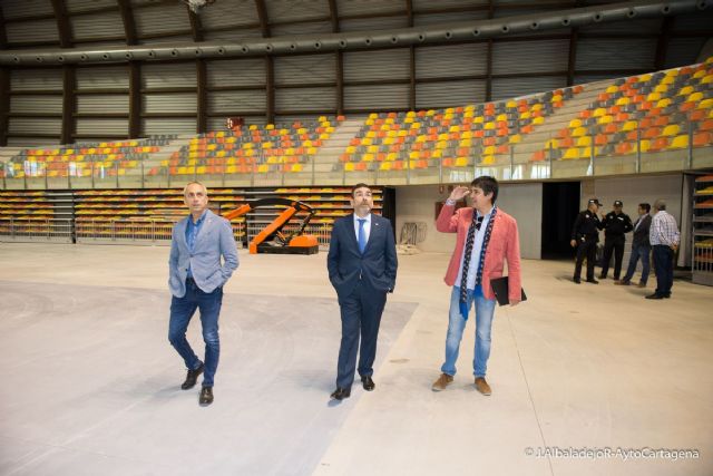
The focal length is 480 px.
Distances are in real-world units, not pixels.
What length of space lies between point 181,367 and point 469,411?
7.63 ft

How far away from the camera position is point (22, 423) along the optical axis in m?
2.87

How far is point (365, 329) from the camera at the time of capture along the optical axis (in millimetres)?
3381

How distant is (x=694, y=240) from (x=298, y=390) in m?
8.49

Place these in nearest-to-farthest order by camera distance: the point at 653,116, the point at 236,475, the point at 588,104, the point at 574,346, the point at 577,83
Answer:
1. the point at 236,475
2. the point at 574,346
3. the point at 653,116
4. the point at 588,104
5. the point at 577,83

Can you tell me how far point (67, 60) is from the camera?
20859mm

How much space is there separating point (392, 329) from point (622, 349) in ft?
7.22

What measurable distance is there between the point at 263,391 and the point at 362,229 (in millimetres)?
1333

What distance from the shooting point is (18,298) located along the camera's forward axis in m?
6.92

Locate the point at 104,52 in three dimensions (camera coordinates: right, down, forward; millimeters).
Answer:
(-10622, -7785, 20375)

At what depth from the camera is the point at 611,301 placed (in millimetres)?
6887

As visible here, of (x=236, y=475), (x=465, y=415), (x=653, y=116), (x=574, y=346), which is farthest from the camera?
(x=653, y=116)

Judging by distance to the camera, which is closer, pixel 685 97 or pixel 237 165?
pixel 685 97

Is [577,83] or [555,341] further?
[577,83]

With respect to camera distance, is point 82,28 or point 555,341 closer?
point 555,341

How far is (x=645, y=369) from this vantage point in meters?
3.88

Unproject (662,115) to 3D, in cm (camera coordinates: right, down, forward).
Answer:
(673, -270, 1065)

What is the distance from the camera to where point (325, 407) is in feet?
10.2

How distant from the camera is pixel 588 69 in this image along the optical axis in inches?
717

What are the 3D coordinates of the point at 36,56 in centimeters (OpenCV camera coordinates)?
(-1381, -783, 2088)

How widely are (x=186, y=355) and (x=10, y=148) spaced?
2417 centimetres

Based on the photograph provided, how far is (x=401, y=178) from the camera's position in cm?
1451

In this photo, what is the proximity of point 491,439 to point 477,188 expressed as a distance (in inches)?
64.0
